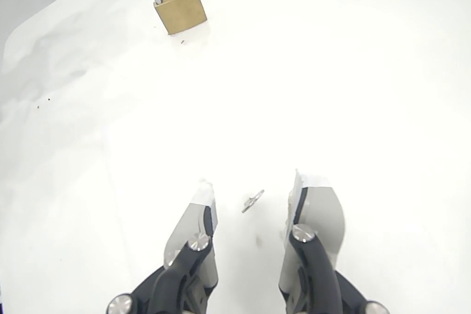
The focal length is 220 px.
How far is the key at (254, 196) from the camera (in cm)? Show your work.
True span ≈ 2.2 cm
Endpoints: (241, 210), (263, 189)
Span in pixels = √((263 − 241)² + (210 − 189)²) = 30 px
Distance = focal length × true span ÷ span in pixels = 220 × 2.2 ÷ 30 = 16.1 cm
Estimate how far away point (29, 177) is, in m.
0.224
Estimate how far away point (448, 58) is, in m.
0.166
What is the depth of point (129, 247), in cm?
17.7
